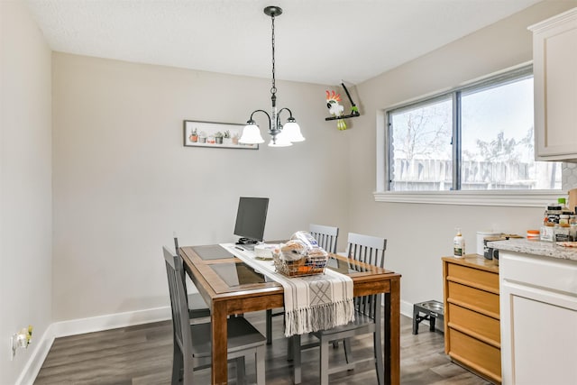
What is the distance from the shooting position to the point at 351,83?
13.5 ft

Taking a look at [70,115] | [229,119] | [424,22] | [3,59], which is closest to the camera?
[3,59]

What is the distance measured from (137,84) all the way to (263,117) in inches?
50.4

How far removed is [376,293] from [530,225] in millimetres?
1270

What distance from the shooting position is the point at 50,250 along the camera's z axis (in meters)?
3.13

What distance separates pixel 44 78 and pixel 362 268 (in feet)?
9.33

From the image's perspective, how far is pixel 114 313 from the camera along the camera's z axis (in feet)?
11.0

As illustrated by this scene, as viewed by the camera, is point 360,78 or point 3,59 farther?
point 360,78

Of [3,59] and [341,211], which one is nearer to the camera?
[3,59]

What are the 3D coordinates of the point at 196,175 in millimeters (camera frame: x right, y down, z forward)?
(-924, -171, 3641)

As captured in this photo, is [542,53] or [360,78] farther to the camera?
[360,78]

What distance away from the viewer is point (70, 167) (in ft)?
10.5

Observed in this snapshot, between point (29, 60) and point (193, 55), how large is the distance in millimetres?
1256

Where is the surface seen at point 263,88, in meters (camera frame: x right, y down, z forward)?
(-0.27, -1.12, 3.93)

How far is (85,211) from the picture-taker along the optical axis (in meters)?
3.26

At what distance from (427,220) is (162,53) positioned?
2.79 meters

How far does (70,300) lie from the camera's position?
3.22m

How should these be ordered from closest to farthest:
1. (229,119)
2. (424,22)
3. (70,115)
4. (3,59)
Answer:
(3,59) → (424,22) → (70,115) → (229,119)

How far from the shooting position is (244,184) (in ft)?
12.6

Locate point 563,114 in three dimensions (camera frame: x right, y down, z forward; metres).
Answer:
(1.52, -0.43, 2.02)

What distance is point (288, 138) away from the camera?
2.39 metres

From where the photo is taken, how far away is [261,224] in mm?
2744

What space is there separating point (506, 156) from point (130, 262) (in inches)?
131
